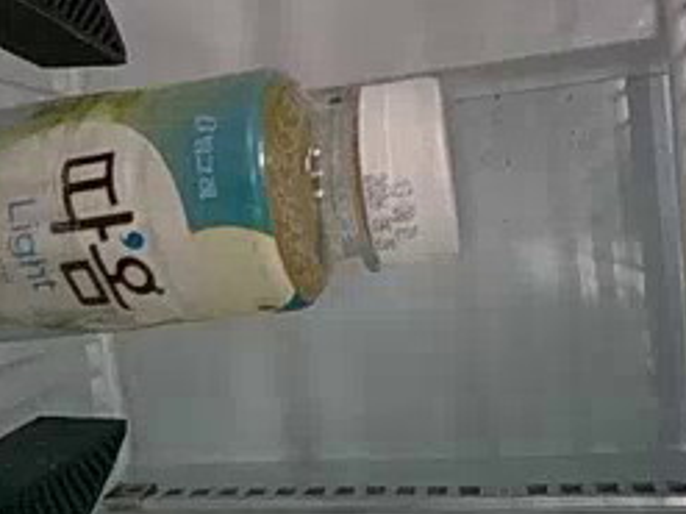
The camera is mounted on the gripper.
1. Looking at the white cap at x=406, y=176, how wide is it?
~0.016 metres
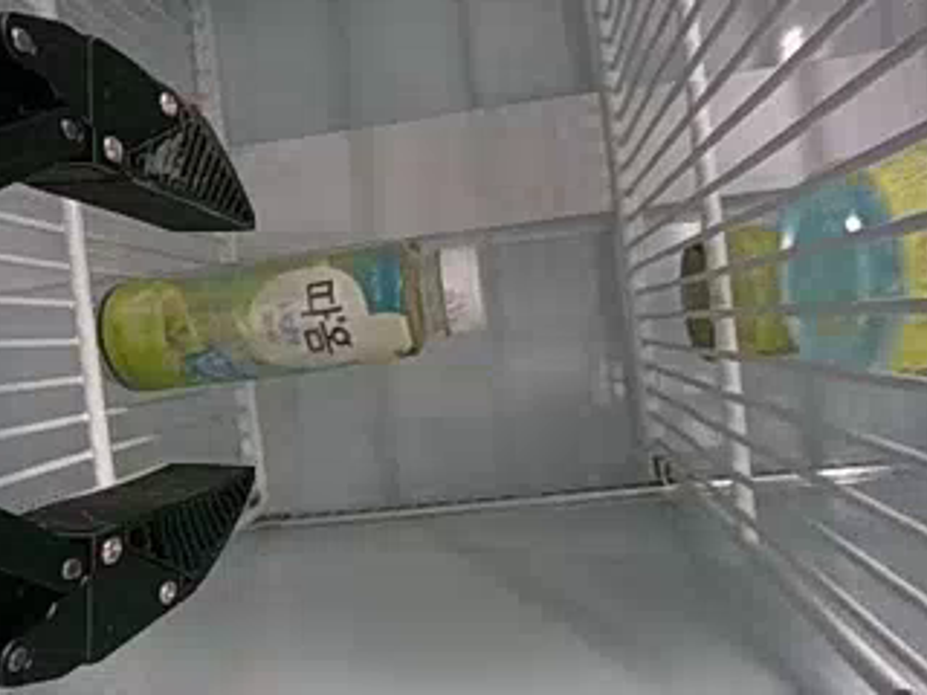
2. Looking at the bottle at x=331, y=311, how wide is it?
~0.054 metres
